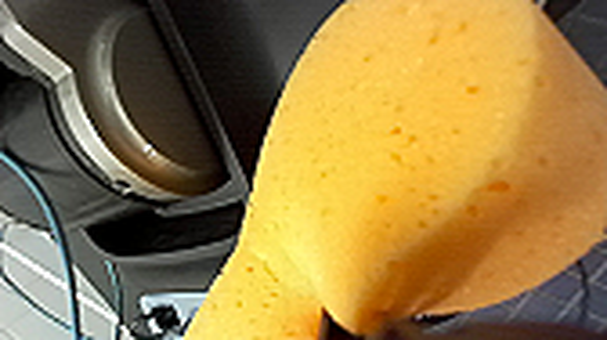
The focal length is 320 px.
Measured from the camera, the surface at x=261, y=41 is 19.0 centimeters away.
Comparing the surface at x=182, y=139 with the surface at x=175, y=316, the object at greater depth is the surface at x=175, y=316.
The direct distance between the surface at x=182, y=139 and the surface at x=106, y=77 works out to 4.7 centimeters.
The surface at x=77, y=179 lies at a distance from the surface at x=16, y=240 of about 98.1 centimeters.
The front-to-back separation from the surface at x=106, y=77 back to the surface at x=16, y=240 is 72.4 centimeters.
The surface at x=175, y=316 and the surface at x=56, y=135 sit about 21.4 centimeters from each other.
